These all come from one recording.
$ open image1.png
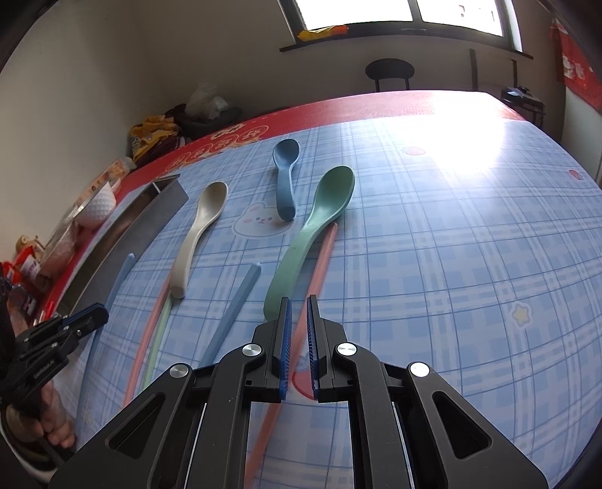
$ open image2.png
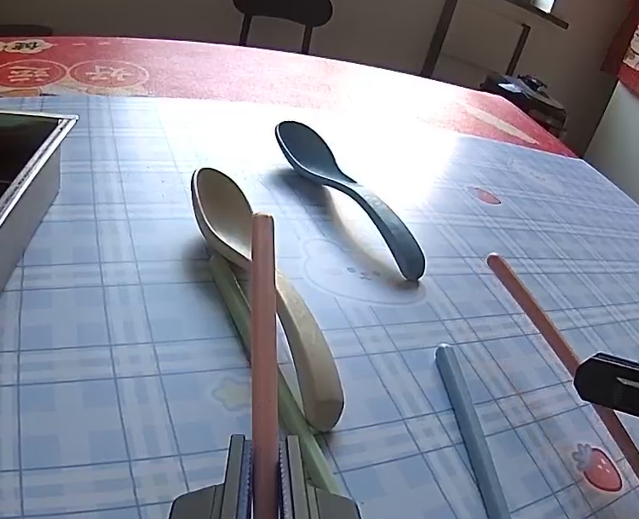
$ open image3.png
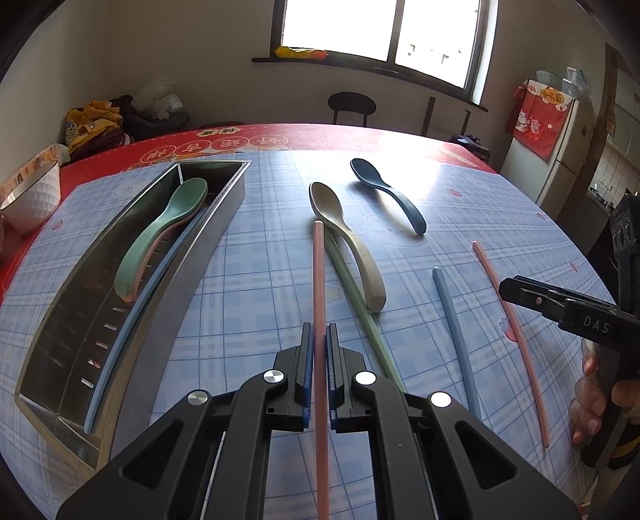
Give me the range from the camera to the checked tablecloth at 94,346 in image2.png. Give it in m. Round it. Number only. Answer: 0.18
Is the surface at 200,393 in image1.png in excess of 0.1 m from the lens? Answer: No
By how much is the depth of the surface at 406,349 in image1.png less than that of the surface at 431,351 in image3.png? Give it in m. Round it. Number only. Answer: 0.04
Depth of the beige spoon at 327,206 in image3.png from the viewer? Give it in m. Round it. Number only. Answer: 0.23
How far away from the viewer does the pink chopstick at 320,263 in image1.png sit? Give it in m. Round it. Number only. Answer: 0.16
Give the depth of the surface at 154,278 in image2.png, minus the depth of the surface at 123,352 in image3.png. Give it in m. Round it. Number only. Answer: 0.10
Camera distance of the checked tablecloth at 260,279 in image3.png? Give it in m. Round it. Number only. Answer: 0.18
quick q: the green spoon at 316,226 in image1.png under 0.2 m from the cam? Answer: Yes
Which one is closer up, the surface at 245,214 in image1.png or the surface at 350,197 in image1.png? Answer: surface at 350,197 in image1.png
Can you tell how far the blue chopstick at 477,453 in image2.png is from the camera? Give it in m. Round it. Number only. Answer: 0.18
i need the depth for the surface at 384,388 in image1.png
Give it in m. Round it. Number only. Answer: 0.06
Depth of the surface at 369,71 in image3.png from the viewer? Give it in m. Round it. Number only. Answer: 0.98
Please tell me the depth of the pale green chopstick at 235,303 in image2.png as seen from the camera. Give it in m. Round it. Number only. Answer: 0.21
